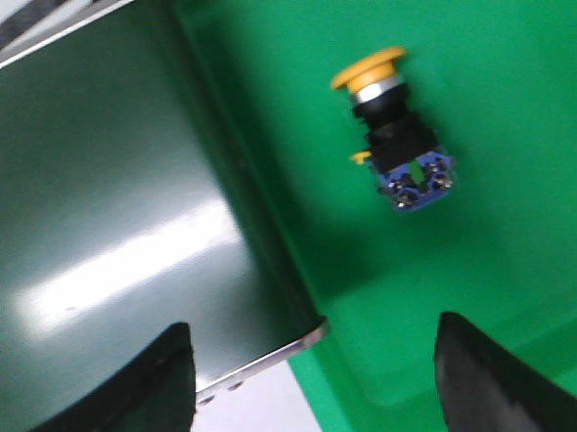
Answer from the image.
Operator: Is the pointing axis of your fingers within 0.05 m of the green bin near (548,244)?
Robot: nope
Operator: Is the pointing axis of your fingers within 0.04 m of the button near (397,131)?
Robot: nope
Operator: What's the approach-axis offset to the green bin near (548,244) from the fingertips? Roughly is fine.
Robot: The approach-axis offset between the TCP and the green bin near (548,244) is 14 cm.
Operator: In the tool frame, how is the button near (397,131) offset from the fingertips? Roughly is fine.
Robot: The TCP reaches the button near (397,131) after a tool-frame translation of 4 cm to the right, 3 cm up and 13 cm forward.
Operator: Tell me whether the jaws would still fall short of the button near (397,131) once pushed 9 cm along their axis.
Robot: yep
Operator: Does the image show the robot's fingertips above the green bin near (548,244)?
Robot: Nope.
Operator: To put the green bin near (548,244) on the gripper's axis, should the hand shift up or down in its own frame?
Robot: To aim directly at the green bin near (548,244), the end effector must shift, in its own frame, down.
